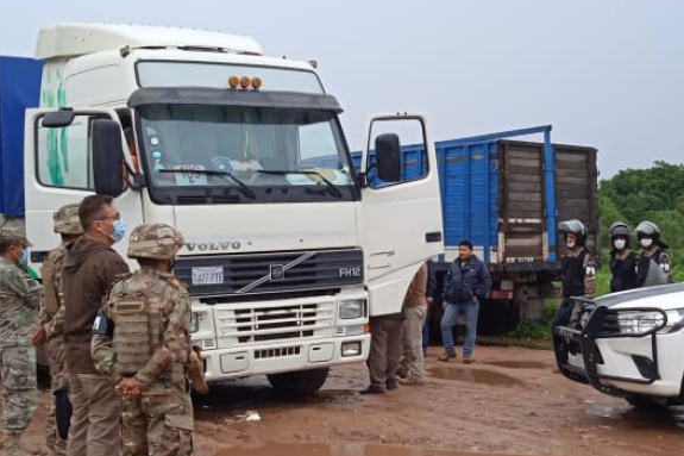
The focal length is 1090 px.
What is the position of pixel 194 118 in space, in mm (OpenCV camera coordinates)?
(-1253, -925, 9363)

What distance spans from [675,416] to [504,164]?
22.1 ft

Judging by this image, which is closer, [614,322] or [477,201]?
[614,322]

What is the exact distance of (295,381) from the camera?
1089 centimetres

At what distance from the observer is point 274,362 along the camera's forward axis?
31.1 feet

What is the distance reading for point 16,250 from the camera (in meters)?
8.43

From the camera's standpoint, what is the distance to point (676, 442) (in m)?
8.39

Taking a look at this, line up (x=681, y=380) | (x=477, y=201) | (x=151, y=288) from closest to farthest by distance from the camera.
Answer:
(x=151, y=288), (x=681, y=380), (x=477, y=201)

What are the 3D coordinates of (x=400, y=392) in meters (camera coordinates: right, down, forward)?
(0.60, 1.68, 11.03)

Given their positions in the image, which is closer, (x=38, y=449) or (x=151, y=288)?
(x=151, y=288)

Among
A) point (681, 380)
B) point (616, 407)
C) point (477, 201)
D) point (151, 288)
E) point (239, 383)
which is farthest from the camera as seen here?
point (477, 201)

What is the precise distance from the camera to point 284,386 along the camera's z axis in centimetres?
1114

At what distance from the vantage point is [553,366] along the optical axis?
43.8ft

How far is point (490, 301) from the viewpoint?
16.6m

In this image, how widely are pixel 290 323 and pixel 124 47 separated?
2.82 metres

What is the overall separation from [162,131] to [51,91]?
88.8 inches

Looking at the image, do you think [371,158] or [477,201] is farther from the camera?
[477,201]

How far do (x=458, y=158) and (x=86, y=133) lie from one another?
7.95 metres

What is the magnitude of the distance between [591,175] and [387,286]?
7.58 meters

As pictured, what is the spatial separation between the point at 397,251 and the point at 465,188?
6.01 metres

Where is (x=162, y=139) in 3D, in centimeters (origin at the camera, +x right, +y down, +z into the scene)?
(-149, -73, 914)

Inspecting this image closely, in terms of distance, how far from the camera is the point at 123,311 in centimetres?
554

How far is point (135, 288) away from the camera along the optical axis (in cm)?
557
